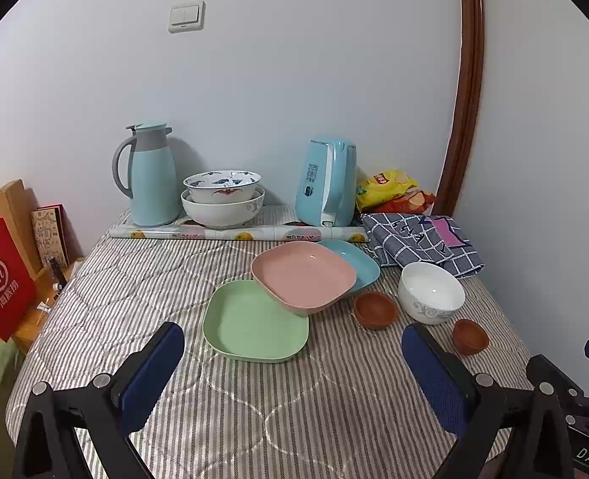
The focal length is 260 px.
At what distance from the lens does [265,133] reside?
0.63 metres

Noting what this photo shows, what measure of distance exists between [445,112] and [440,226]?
0.39 m

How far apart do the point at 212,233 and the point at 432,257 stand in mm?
472

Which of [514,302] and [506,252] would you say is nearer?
[514,302]

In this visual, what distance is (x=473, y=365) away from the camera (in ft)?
1.00

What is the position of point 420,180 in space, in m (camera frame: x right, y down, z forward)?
(0.403, -0.192, 0.753)

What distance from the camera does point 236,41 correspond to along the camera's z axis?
0.49 m

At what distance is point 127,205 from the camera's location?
0.66 metres

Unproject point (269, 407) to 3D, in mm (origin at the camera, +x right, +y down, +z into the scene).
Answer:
(-29, 194, 255)

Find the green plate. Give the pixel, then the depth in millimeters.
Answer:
(256, 322), 363 millimeters

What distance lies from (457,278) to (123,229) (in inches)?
30.45

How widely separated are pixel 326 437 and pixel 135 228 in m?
0.56

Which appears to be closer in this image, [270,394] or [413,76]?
[270,394]

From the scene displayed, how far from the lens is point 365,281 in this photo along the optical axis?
45.2 cm

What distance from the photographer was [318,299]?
372 millimetres

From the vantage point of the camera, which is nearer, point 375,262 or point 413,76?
point 375,262

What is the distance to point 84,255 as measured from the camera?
70.5cm

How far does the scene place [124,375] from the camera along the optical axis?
0.06 meters
